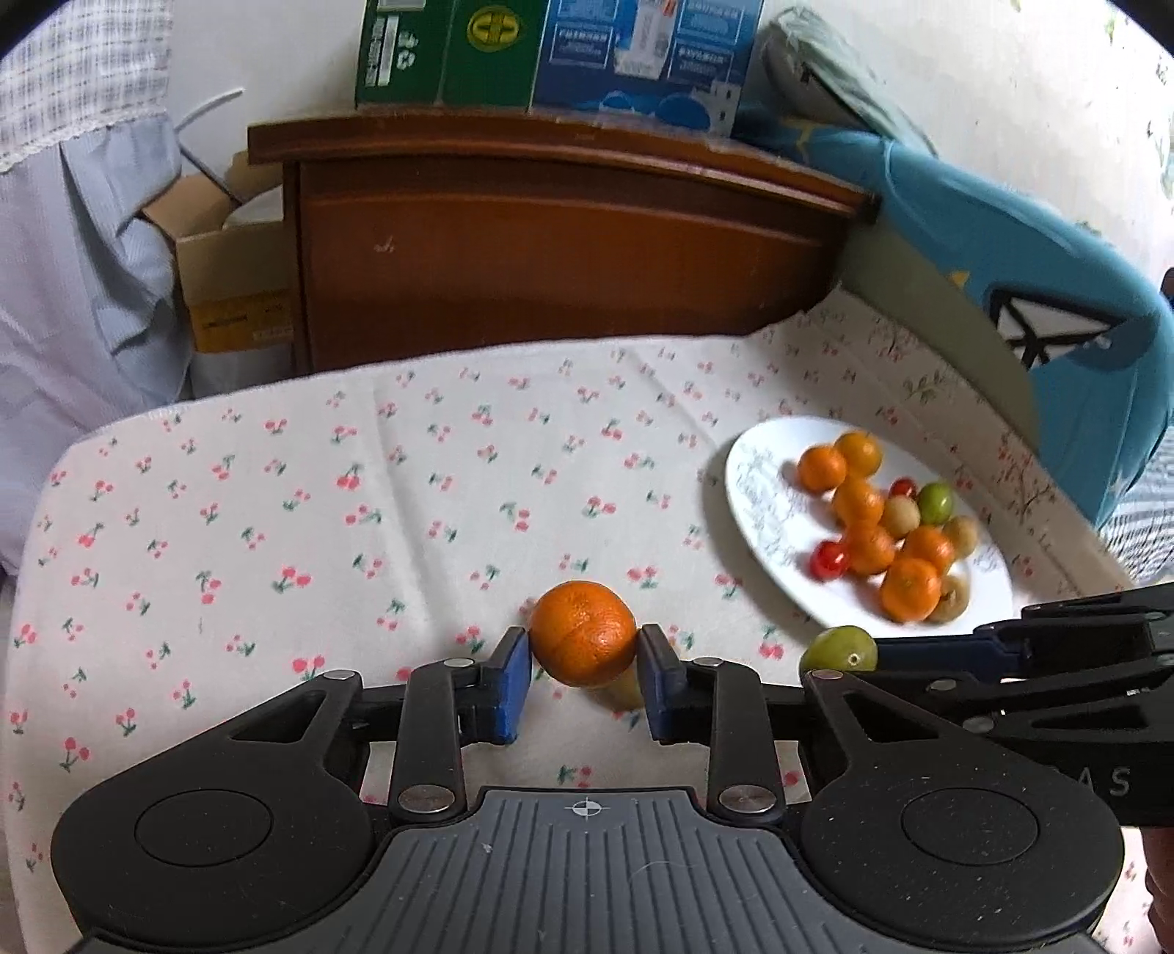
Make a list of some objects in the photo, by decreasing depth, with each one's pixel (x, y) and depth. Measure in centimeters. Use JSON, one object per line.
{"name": "brown cardboard box", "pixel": [234, 282], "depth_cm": 40.8}
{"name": "brown wooden cabinet", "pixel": [416, 232], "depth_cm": 33.3}
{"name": "green lime", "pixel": [935, 501], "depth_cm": 30.5}
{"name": "white plate", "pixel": [781, 523], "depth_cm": 29.0}
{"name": "brown potato", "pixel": [963, 531], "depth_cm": 28.7}
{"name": "brown potato", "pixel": [901, 514], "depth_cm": 28.6}
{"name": "red tomato", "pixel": [828, 561], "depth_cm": 25.2}
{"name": "brown potato", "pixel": [954, 600], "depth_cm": 24.1}
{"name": "green lime", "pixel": [846, 649], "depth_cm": 15.9}

